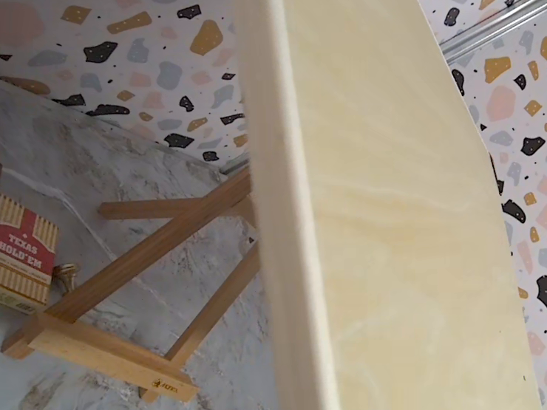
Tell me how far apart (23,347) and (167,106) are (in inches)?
16.51

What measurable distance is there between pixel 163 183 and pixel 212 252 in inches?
4.86

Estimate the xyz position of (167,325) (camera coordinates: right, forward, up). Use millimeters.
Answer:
(-126, 672, -146)

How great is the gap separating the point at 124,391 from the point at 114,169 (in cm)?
27.7

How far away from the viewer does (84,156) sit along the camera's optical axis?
0.680 m

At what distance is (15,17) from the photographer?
59.6 cm

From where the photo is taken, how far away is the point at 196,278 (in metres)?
0.766

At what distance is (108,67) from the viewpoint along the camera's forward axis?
706 mm

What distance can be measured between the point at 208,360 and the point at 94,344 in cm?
24.5

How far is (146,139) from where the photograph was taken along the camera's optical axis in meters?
0.824

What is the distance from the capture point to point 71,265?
1.838ft

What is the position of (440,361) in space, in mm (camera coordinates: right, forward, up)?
(41, 114, -36)

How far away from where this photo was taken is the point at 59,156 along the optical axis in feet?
2.115

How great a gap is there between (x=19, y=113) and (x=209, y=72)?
25.1 cm

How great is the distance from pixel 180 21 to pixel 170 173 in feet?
0.784

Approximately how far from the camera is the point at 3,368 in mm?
474

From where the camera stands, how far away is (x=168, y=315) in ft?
2.228

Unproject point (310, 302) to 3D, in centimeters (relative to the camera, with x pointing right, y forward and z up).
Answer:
(0.5, 6.6, -1.2)
